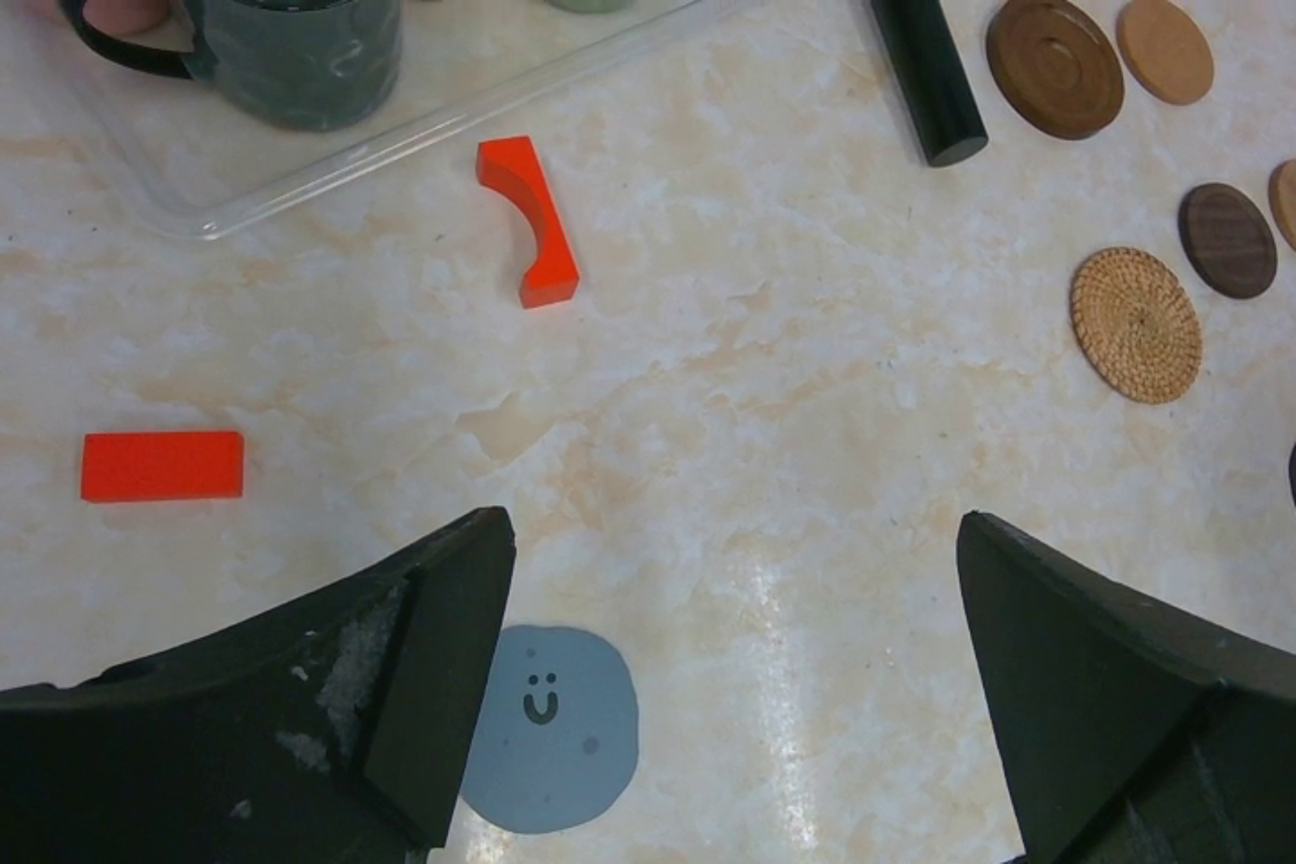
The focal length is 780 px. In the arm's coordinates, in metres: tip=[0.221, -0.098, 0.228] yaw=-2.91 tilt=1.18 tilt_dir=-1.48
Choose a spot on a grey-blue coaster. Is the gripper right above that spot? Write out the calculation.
Grey-blue coaster: pixel (555, 738)
Where the gripper would land: (565, 604)
Offset right in the picture: about -0.001 m
Offset up in the picture: about -0.056 m
Picture right, in the arm's axes = (cos(yaw), sin(yaw)) = (cos(-2.91), sin(-2.91)) = (-0.973, -0.230)
Picture up, in the arm's axes = (-sin(yaw), cos(yaw)) = (0.230, -0.973)
Move = offset right * picture right + offset up * picture up = -0.001 * (-0.973, -0.230) + (-0.056) * (0.230, -0.973) = (-0.012, 0.055) m
Target = tip + move = (0.221, -0.098) + (-0.012, 0.055) = (0.209, -0.043) m
Length of the move = sqrt((-0.012)^2 + 0.055^2) = 0.056 m
Lined up (within 0.02 m)? 0.056 >= 0.02, so no
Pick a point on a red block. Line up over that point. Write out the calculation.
Red block: pixel (141, 467)
Where the gripper would land: (565, 604)
Offset right in the picture: about -0.166 m
Offset up in the picture: about 0.045 m
Picture right, in the arm's axes = (cos(yaw), sin(yaw)) = (cos(-2.91), sin(-2.91)) = (-0.973, -0.230)
Picture up, in the arm's axes = (-sin(yaw), cos(yaw)) = (0.230, -0.973)
Move = offset right * picture right + offset up * picture up = -0.166 * (-0.973, -0.230) + 0.045 * (0.230, -0.973) = (0.172, -0.006) m
Target = tip + move = (0.221, -0.098) + (0.172, -0.006) = (0.393, -0.104) m
Length of the move = sqrt(0.172^2 + (-0.006)^2) = 0.172 m
Lined up before moving (within 0.02 m)? 0.172 >= 0.02, so no
